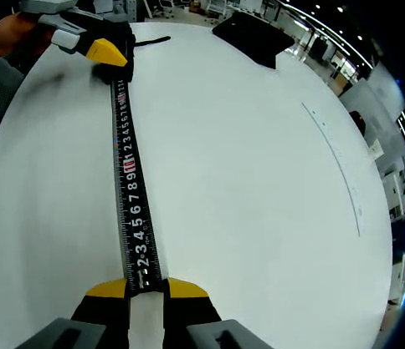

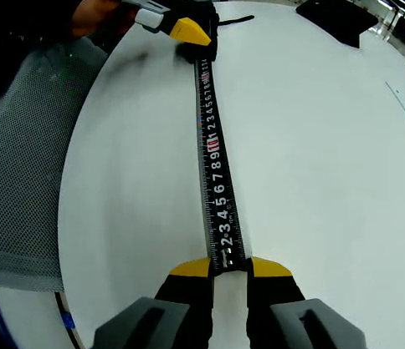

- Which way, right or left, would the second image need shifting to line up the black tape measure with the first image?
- Left.
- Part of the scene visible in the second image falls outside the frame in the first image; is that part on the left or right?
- Left.
